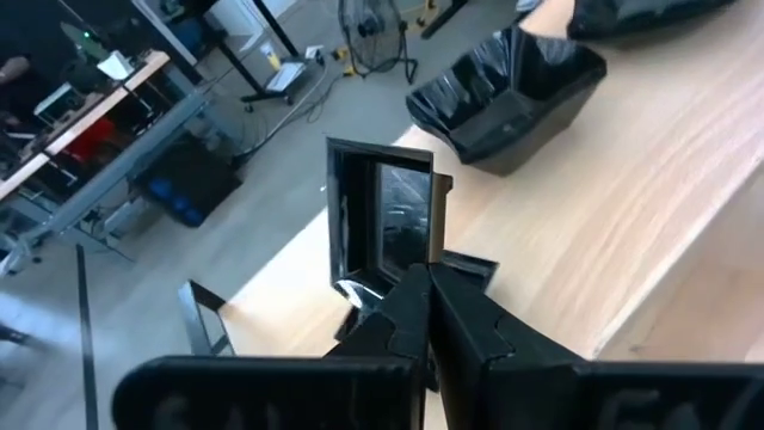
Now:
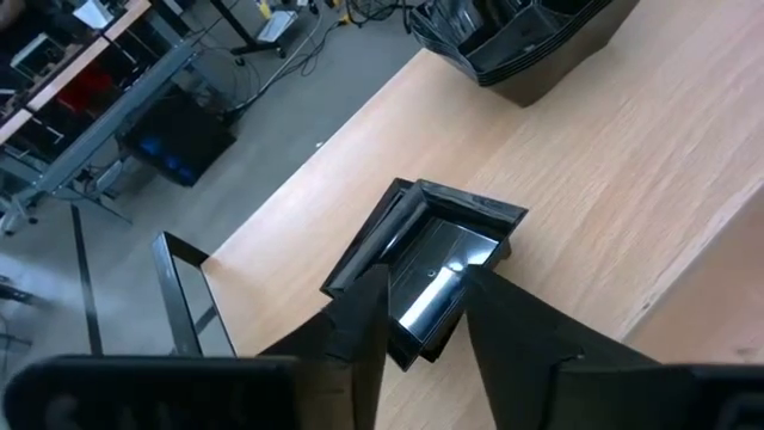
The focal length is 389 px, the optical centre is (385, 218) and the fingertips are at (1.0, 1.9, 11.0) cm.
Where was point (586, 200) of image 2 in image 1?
[550, 260]
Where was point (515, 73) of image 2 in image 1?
[493, 152]
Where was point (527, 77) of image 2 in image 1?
[502, 155]
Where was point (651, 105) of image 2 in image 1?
[603, 181]
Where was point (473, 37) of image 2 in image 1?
[458, 113]
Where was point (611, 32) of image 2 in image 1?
[574, 116]
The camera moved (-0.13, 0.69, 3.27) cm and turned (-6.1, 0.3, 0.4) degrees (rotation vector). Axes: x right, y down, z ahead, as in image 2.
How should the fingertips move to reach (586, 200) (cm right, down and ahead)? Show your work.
Match in image 1: (550, 260)
Lens distortion: small
With the camera's turn undone = (550, 260) rotated by (6.1, -0.3, -0.4) degrees = (547, 217)
Parallax in x = 547 - 586 = -39 px
Pixels from centre = 547 - 385 = 162 px
Depth = (focal length * move right - pixels from centre * move ahead) / parallax = (389 * (-0.13) - 162 * 3.27) / (-39) = (-50.57 - 529.74) / (-39) = -580.31 / (-39) = 14.9 cm
Right of the camera = (x - centre x) * depth / focal length = (586 - 385) * 14.9 / 389 = 7.7 cm
Down from the camera = (y - centre y) * depth / focal length = (200 - 218) * 14.9 / 389 = -0.7 cm
Offset = (right, down, depth) - fingertips = (7.7, -0.7, 14.9) - (1.0, 1.9, 11.0) = (6.7, -2.6, 3.9) cm
Between the fingers? no
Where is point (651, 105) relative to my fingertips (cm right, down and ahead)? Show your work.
Match in image 1: (603, 181)
Lens distortion: small
With the camera's turn undone = (603, 181) rotated by (6.1, -0.3, -0.4) degrees = (603, 137)
Parallax in x = 603 - 651 = -48 px
Pixels from centre = 603 - 385 = 218 px
Depth = (focal length * move right - pixels from centre * move ahead) / parallax = (389 * (-0.13) - 218 * 3.27) / (-48) = (-50.57 - 712.86) / (-48) = -763.43 / (-48) = 15.9 cm
Right of the camera ~ 11.0 cm
Down from the camera ~ -4.7 cm
Offset = (right, down, depth) - fingertips = (11.0, -4.7, 15.9) - (1.0, 1.9, 11.0) = (10.0, -6.6, 4.9) cm
Between the fingers? no
